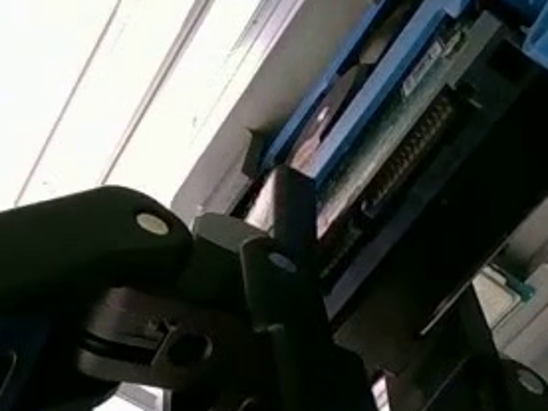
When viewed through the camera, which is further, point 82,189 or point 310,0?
point 82,189

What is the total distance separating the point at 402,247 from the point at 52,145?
182 mm

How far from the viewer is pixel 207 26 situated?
0.262 metres

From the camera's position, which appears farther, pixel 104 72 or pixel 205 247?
pixel 104 72

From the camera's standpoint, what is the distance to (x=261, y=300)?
10.4cm

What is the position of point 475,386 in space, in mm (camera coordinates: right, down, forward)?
(31, 28, 118)

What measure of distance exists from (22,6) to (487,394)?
0.207 meters

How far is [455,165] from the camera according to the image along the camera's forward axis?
0.128m

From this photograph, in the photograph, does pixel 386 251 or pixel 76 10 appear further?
pixel 76 10

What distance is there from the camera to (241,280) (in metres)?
0.114

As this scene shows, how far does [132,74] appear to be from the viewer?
0.270 metres

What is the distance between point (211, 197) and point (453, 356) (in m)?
0.158

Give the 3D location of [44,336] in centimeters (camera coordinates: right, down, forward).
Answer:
(-2.9, 1.6, 9.8)

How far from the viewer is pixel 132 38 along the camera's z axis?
26.5 cm

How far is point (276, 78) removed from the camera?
25.9 centimetres

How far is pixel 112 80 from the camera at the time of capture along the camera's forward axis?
0.889 ft

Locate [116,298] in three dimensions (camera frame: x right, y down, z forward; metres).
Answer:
(-0.021, 0.012, 0.103)

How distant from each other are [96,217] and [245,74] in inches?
6.53

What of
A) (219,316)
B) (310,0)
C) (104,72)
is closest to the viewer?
(219,316)

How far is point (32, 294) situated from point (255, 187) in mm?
176

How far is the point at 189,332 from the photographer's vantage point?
0.364 feet

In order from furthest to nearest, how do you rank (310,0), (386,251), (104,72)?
(104,72) > (310,0) > (386,251)

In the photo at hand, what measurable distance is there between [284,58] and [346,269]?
0.134m
